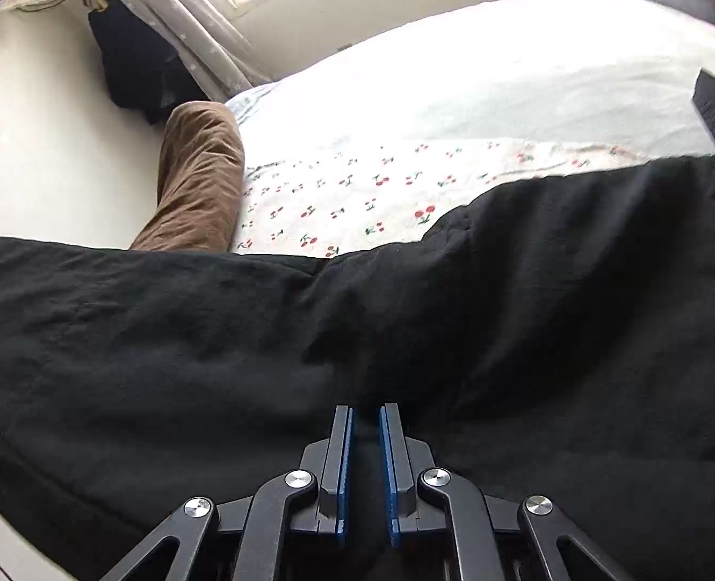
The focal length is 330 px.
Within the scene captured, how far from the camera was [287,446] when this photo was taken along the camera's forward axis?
0.11m

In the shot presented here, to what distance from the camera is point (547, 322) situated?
95 mm

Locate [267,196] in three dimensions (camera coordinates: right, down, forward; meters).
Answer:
(-0.088, -0.093, 0.311)

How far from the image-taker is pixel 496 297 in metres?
0.11

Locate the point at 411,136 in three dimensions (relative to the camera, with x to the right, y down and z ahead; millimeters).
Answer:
(45, -134, 263)

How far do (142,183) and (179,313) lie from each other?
1457 mm

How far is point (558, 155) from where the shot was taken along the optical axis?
0.17 metres

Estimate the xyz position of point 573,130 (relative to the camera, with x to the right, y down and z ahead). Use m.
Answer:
(0.154, -0.122, 0.185)

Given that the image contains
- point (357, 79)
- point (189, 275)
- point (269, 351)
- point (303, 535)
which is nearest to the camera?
point (303, 535)

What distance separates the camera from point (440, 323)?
0.370 feet

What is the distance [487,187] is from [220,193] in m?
0.24

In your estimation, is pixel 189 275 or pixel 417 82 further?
pixel 417 82

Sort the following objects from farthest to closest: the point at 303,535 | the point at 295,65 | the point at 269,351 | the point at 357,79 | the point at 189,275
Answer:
the point at 295,65 → the point at 357,79 → the point at 189,275 → the point at 269,351 → the point at 303,535

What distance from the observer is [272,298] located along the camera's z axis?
148mm

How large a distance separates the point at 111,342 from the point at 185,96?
1651 mm

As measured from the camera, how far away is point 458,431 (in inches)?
4.17

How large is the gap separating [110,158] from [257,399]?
4.997 ft

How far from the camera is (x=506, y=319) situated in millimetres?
103

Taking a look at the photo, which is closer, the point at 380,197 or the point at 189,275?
the point at 189,275

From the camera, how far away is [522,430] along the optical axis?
96 mm

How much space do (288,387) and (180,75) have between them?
1.71 meters

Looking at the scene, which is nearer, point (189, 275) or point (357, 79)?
point (189, 275)

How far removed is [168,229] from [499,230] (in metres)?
0.25
